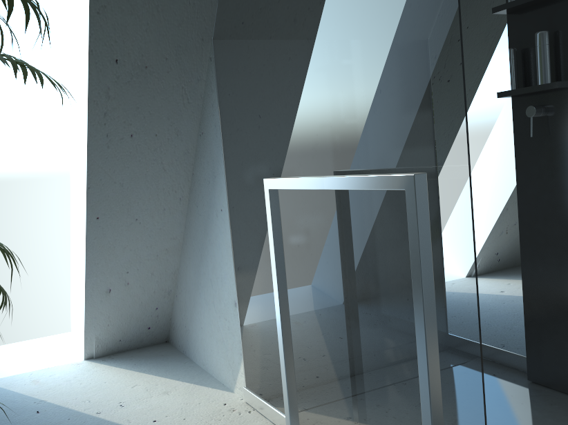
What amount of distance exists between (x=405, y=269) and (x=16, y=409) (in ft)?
6.06

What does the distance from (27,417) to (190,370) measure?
2.32 ft

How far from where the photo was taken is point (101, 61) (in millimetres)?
2082

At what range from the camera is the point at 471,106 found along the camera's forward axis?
8.21ft

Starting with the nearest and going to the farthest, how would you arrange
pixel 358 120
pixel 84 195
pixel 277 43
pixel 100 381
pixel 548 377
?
pixel 358 120
pixel 277 43
pixel 548 377
pixel 84 195
pixel 100 381

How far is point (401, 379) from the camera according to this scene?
4.76ft

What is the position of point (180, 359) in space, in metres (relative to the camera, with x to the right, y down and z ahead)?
(-0.50, 0.71, 2.91)

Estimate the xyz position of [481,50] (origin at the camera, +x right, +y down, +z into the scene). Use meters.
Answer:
(0.77, -0.63, 2.42)

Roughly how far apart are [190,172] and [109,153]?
14.5 inches

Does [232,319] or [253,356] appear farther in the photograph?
[232,319]

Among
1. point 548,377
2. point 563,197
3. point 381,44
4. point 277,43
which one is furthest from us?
point 548,377

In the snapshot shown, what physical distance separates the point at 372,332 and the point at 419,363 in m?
0.36

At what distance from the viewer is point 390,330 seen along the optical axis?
1463 mm

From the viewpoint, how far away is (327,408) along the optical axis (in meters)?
1.78

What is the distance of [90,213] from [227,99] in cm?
78

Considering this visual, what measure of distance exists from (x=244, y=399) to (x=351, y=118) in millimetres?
1316

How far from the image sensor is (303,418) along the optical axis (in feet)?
6.31

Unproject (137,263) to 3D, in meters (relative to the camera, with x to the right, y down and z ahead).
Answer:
(-0.67, 0.23, 2.77)

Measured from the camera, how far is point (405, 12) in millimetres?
1282

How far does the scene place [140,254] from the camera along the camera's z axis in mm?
2742

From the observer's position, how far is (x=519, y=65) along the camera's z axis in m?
2.20
